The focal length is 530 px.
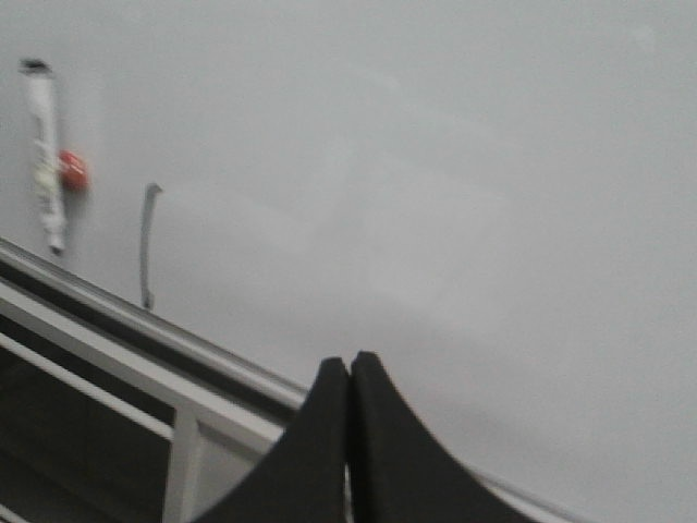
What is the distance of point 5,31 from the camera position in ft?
1.20

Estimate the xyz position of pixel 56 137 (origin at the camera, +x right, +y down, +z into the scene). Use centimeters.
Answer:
(-20.1, -7.6, 36.5)

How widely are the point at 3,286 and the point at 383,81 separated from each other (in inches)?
15.07

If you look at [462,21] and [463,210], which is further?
[463,210]

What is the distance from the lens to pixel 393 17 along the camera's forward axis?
26.2 cm

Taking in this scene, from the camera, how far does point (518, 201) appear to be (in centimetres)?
26.9

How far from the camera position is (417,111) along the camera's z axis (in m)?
0.27

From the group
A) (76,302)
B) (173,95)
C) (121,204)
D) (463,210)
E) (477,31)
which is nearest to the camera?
(477,31)

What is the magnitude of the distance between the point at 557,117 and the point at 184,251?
0.25 m

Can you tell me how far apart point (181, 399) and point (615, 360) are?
0.31 m

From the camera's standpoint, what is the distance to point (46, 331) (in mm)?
443

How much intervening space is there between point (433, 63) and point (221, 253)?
0.611 feet

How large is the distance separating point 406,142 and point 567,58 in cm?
8.4

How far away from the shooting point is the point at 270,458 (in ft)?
0.25

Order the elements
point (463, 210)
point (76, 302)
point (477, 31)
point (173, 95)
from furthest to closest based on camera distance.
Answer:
point (76, 302)
point (173, 95)
point (463, 210)
point (477, 31)

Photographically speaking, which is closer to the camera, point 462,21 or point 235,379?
point 462,21

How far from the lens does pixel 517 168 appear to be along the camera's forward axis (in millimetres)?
263

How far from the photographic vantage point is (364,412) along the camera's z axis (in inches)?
3.50

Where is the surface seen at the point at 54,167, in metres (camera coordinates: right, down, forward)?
(-0.201, -0.056, 0.363)

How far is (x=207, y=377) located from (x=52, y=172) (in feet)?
0.61

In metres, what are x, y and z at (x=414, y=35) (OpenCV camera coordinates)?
(0.030, -0.104, 0.260)

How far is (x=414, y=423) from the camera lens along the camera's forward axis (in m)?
0.09

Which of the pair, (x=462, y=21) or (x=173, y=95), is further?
(x=173, y=95)
